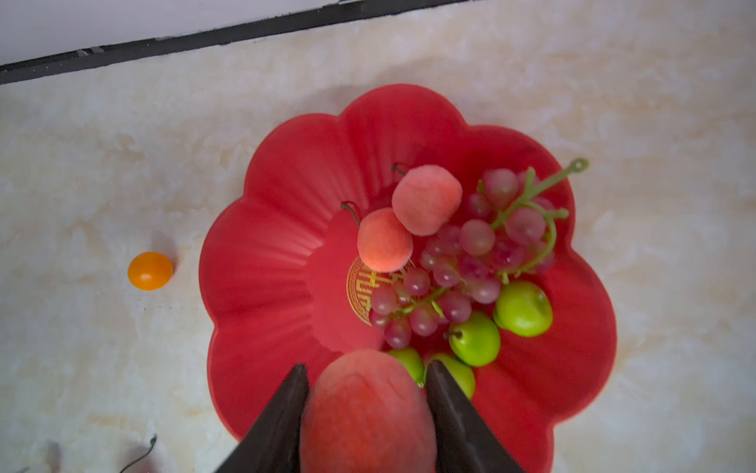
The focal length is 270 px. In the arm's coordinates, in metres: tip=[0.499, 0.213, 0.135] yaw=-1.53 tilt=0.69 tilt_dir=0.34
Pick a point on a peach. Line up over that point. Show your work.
Peach: at (368, 413)
Spot straight below the gripper: (364, 376)
Gap right in the picture: about 0.006 m
Gap up in the picture: about -0.002 m
Picture right, in the arm's axes = (cos(yaw), sin(yaw)) = (cos(-1.53), sin(-1.53)) = (0.041, -0.999)
Picture up, in the arm's axes = (-sin(yaw), cos(yaw)) = (0.999, 0.041)
Move = gap right * picture right + gap up * picture up = 0.006 * (0.041, -0.999) + (-0.002) * (0.999, 0.041) = (-0.002, -0.006) m
New position = tip + move = (0.499, 0.213) + (-0.002, -0.006) = (0.497, 0.207) m
Distance to move = sqrt((-0.002)^2 + (-0.006)^2) = 0.006 m
Lined up before the move (within 0.02 m)? 0.006 < 0.02, so yes
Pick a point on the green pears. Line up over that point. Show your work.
Green pears: at (474, 338)
Spot straight below the gripper: (364, 376)
Gap right in the picture: about 0.049 m
Gap up in the picture: about -0.002 m
Picture right, in the arm's axes = (cos(yaw), sin(yaw)) = (cos(-1.53), sin(-1.53)) = (0.041, -0.999)
Picture up, in the arm's axes = (-sin(yaw), cos(yaw)) = (0.999, 0.041)
Move = gap right * picture right + gap up * picture up = 0.049 * (0.041, -0.999) + (-0.002) * (0.999, 0.041) = (0.000, -0.049) m
New position = tip + move = (0.499, 0.213) + (0.000, -0.049) = (0.499, 0.164) m
Distance to move = sqrt(0.000^2 + (-0.049)^2) = 0.049 m
Lined up before the move (within 0.02 m)? 0.049 >= 0.02, so no
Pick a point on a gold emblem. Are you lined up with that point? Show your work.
Gold emblem: at (360, 287)
Spot straight below the gripper: (364, 376)
Gap right in the picture: about -0.032 m
Gap up in the picture: about 0.026 m
Picture right, in the arm's axes = (cos(yaw), sin(yaw)) = (cos(-1.53), sin(-1.53)) = (0.041, -0.999)
Picture up, in the arm's axes = (-sin(yaw), cos(yaw)) = (0.999, 0.041)
Move = gap right * picture right + gap up * picture up = -0.032 * (0.041, -0.999) + 0.026 * (0.999, 0.041) = (0.025, 0.033) m
New position = tip + move = (0.499, 0.213) + (0.025, 0.033) = (0.524, 0.246) m
Distance to move = sqrt(0.025^2 + 0.033^2) = 0.041 m
Lined up (within 0.02 m)? 0.041 >= 0.02, so no
